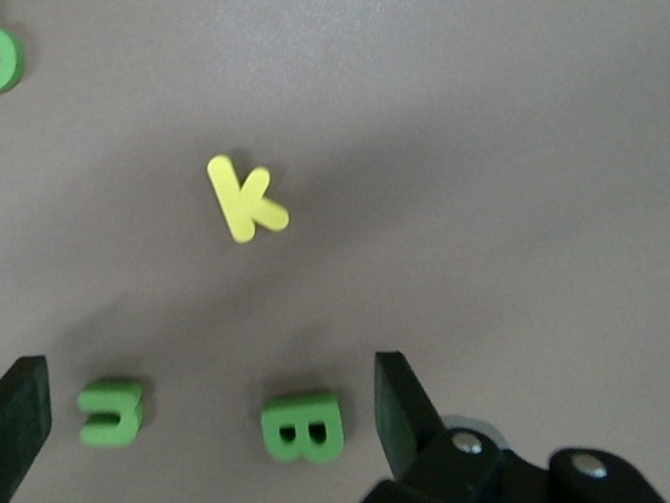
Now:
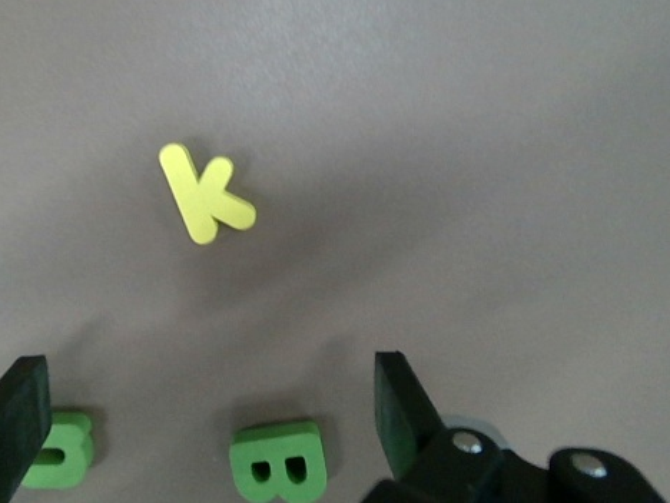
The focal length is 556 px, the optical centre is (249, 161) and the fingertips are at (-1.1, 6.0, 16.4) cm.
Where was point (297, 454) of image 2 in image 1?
[318, 420]
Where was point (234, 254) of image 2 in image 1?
[268, 247]
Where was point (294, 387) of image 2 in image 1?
[316, 363]
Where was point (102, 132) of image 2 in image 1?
[156, 144]
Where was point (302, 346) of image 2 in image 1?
[324, 327]
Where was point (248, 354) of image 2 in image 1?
[278, 334]
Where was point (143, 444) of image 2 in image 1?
[186, 409]
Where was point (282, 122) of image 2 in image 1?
[313, 131]
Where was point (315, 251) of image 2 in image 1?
[338, 247]
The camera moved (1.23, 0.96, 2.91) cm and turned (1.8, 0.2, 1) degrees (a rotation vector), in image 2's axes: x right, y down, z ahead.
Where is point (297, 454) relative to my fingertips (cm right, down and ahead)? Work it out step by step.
In image 1: (318, 420)
Lens distortion: small
Without the rotation = (318, 420) rotated by (-1.8, -0.2, -1) degrees = (322, 440)
Disparity in x = 322 - 297 = 25 px
Pixels from centre = 322 - 249 = 73 px
Depth = (focal length · move right - pixels from centre · move ahead) / disparity = (556 · 1.23 - 73 · 2.91) / 25 = (683.88 - 212.43) / 25 = 471.45 / 25 = 18.9 cm
Right of the camera ≈ 1.7 cm
Down from the camera ≈ 10.1 cm
Offset = (right, down, depth) - fingertips = (1.7, 10.1, 18.9) - (-1.1, 6.0, 16.4) = (2.8, 4.1, 2.5) cm
Between the fingers? no
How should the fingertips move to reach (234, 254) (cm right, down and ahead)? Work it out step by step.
In image 1: (268, 247)
Lens distortion: small
Without the rotation = (268, 247) rotated by (-1.8, -0.2, -1) degrees = (268, 265)
Disparity in x = 268 - 234 = 34 px
Pixels from centre = 268 - 249 = 19 px
Depth = (focal length · move right - pixels from centre · move ahead) / disparity = (556 · 1.23 - 19 · 2.91) / 34 = (683.88 - 55.29) / 34 = 628.59 / 34 = 18.5 cm
Right of the camera = (x - centre x) · depth / focal length = (234 - 249) · 18.5 / 556 = -0.5 cm
Down from the camera = (y - centre y) · depth / focal length = (254 - 161) · 18.5 / 556 = 3.1 cm
Offset = (right, down, depth) - fingertips = (-0.5, 3.1, 18.5) - (-1.1, 6.0, 16.4) = (0.6, -2.9, 2.1) cm
Between the fingers? no
